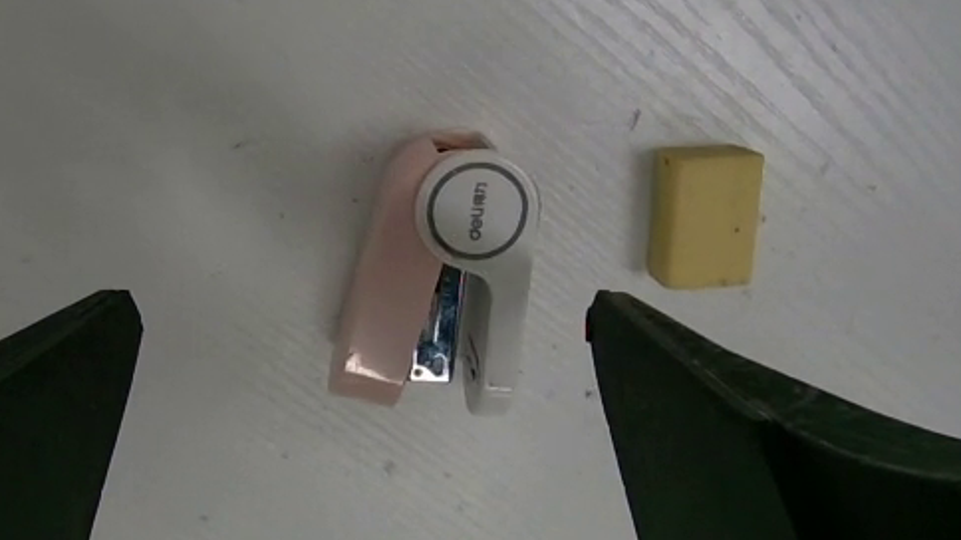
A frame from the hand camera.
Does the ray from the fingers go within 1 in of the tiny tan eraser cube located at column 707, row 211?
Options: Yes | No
No
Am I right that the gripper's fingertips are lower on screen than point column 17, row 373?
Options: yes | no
no
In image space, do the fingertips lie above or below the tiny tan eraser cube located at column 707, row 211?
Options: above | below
below
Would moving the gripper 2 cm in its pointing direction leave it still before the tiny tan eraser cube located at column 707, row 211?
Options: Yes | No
Yes
